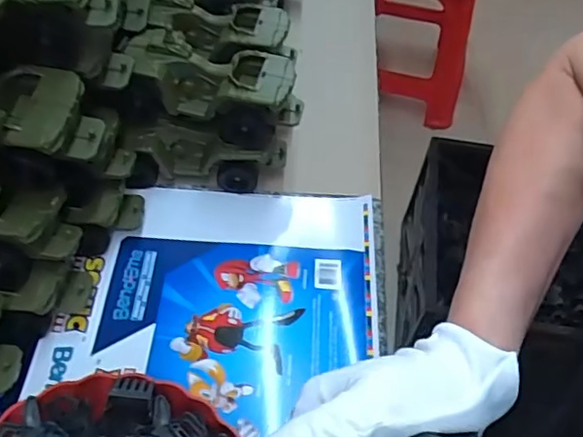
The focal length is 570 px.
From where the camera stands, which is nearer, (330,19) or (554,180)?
(554,180)

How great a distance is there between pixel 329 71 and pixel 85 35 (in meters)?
1.145

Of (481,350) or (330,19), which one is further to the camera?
(330,19)

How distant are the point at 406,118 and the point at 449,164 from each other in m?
0.486

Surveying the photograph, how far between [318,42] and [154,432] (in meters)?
1.206

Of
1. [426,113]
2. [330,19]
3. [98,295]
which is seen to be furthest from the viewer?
[426,113]

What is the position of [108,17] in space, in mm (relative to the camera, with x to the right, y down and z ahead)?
(-149, -163, 459)

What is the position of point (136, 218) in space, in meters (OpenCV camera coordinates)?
(-0.158, 0.000, 0.576)

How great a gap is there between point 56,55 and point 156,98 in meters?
0.131

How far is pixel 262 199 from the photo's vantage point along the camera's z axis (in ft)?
2.116

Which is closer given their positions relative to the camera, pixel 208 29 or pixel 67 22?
pixel 67 22

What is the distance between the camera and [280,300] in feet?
1.853

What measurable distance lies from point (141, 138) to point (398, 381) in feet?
1.407

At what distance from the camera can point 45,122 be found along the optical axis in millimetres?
428

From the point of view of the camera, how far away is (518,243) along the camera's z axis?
290 mm

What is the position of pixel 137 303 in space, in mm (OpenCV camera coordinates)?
(-152, 84, 558)

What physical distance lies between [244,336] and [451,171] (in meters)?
0.764

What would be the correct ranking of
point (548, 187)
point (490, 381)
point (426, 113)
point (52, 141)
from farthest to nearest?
1. point (426, 113)
2. point (52, 141)
3. point (548, 187)
4. point (490, 381)

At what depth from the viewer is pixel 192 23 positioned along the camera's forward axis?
60.9 centimetres

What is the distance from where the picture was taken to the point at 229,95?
540 mm

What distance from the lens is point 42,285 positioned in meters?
0.493

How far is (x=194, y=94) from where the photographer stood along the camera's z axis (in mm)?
577

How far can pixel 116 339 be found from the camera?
53.5cm
